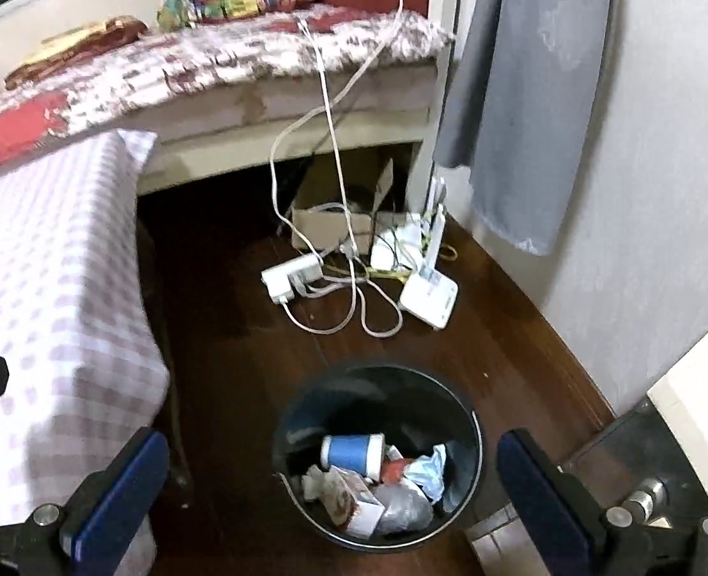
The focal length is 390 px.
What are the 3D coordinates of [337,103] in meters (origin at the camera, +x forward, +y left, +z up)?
(0.748, 0.029, 0.383)

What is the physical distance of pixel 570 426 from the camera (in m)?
0.67

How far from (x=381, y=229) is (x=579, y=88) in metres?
0.68

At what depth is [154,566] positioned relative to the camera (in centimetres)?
45.2

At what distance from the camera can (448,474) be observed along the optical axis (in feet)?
1.53

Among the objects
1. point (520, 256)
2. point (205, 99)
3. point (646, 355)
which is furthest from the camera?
point (520, 256)

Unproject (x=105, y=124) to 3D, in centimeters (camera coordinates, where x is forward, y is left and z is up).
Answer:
(56.1, 44.3, 30.6)

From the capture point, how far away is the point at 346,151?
3.414 feet

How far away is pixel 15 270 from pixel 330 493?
0.46m

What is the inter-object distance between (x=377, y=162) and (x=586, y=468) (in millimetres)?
929

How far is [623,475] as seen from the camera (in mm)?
253

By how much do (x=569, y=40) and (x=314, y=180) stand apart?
798 mm

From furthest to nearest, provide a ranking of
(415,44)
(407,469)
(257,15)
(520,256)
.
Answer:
(257,15), (520,256), (415,44), (407,469)

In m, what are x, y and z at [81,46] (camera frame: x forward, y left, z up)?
(0.857, 0.857, 0.809)

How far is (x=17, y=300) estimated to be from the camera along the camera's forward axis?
10.57 inches

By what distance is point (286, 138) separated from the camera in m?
0.77

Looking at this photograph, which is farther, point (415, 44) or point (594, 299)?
point (415, 44)

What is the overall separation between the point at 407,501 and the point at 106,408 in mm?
348

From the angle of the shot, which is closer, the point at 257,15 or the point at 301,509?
the point at 301,509

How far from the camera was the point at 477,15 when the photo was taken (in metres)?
0.48

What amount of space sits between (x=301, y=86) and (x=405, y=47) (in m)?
0.24

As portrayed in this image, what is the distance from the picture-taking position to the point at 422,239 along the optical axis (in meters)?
1.02

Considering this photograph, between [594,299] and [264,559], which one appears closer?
[264,559]
